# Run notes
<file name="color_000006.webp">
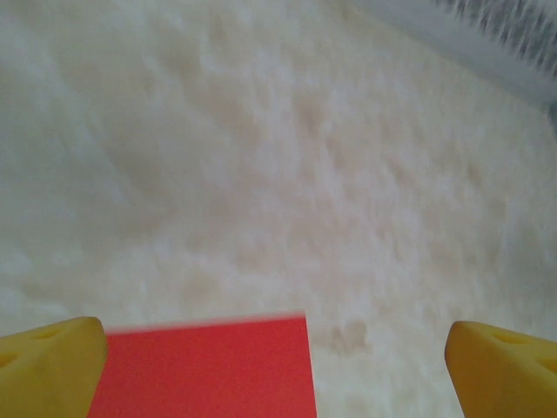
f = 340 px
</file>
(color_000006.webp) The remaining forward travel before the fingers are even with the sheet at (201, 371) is 8.5 centimeters.
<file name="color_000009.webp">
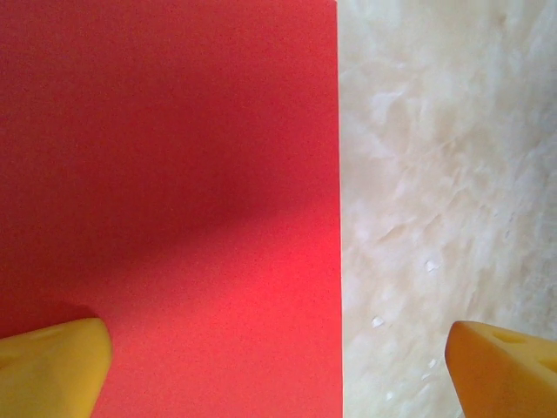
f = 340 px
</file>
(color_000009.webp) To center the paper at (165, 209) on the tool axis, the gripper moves 3.2 centimeters left and 2.9 centimeters up.
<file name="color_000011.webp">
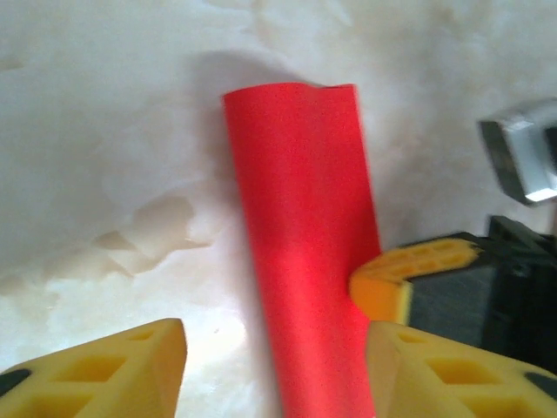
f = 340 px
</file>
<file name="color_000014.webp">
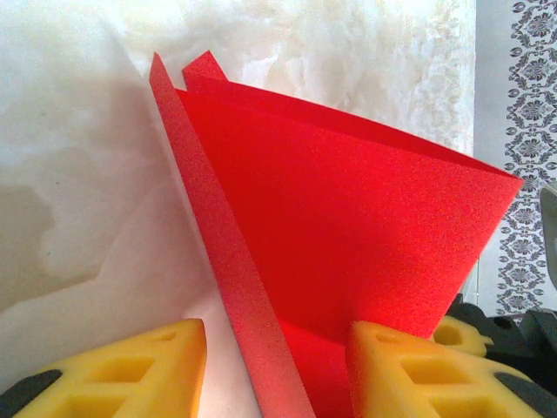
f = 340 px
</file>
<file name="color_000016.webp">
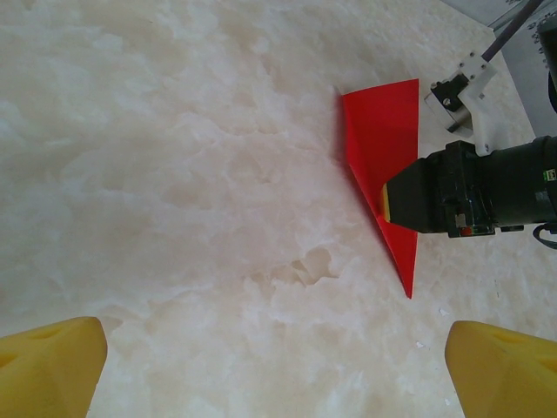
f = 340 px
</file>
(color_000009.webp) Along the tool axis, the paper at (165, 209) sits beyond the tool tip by 2.0 centimeters.
